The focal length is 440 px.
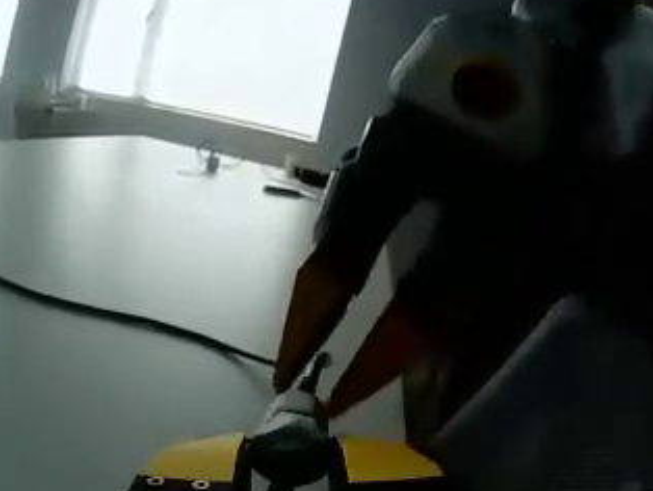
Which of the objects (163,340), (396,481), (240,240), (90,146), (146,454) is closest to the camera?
(396,481)

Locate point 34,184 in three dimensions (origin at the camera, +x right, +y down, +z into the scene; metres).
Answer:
(-0.582, -0.123, 0.738)

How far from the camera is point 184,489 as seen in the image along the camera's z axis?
8.0cm

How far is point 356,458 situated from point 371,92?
91.51 inches

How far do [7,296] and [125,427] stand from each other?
8.37 inches

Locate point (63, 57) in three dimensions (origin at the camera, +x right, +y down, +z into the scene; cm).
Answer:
(-177.7, -129.9, 242.9)

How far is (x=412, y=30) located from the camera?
212.9 cm

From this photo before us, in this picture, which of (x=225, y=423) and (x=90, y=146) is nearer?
(x=225, y=423)

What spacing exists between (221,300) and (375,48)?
2056 mm

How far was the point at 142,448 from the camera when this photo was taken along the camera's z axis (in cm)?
24.7

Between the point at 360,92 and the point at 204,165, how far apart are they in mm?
1145

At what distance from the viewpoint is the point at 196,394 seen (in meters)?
0.323

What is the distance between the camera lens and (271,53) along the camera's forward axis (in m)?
2.328

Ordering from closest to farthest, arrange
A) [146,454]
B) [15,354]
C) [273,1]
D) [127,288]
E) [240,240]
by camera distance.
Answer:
[146,454]
[15,354]
[127,288]
[240,240]
[273,1]

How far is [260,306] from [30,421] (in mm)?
315

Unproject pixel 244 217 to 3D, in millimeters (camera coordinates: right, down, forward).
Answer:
(-173, -60, 921)

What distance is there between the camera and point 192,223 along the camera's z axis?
0.776 m

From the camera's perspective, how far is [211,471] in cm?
9.0

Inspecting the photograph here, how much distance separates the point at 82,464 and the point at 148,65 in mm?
2735

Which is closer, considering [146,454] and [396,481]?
[396,481]

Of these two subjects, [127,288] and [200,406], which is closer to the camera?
[200,406]

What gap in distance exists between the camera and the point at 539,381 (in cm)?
26.0

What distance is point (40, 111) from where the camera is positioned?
2228mm
